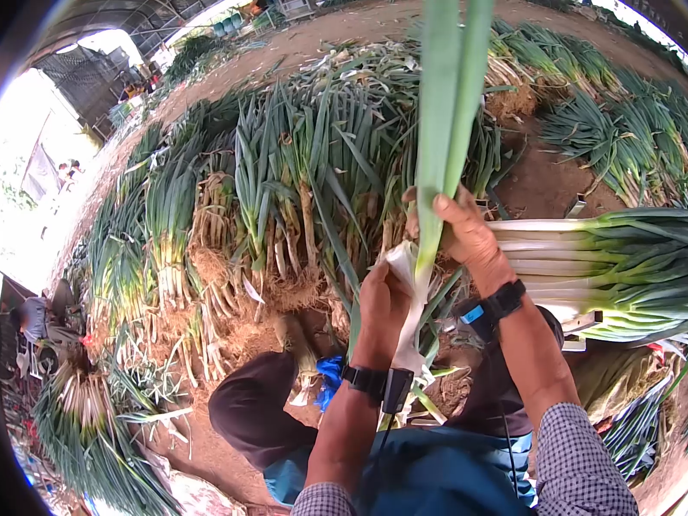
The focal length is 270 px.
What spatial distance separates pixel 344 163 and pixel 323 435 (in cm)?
81.4

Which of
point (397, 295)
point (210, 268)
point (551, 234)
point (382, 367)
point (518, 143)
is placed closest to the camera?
point (382, 367)

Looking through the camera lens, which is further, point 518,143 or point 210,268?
point 518,143

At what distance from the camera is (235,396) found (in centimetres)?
42.5

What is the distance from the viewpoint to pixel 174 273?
971 millimetres

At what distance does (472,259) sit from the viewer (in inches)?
13.06

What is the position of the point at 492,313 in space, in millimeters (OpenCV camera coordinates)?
(203, 77, 318)

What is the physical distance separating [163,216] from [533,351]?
1.28 metres

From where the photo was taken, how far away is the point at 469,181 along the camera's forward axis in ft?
3.02

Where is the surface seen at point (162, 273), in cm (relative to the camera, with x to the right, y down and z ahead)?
(-79.0, 5.9, 94.7)

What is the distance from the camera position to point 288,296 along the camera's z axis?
2.698ft

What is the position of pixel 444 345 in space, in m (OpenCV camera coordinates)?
(0.318, 0.279, 0.768)

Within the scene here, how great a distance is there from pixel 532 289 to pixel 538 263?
0.08 m

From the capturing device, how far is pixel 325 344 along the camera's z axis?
2.871ft

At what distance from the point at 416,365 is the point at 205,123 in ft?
5.77

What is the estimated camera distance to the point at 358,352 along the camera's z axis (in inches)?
14.92

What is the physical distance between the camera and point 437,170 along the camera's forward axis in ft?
0.89

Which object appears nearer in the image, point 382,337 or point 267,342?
point 382,337

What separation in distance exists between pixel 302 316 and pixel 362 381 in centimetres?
59.3

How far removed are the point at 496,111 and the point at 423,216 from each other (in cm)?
127.4

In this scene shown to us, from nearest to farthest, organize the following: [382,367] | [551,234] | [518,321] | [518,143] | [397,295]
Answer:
[518,321], [382,367], [397,295], [551,234], [518,143]

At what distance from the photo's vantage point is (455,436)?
35.7cm

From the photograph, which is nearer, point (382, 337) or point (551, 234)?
point (382, 337)
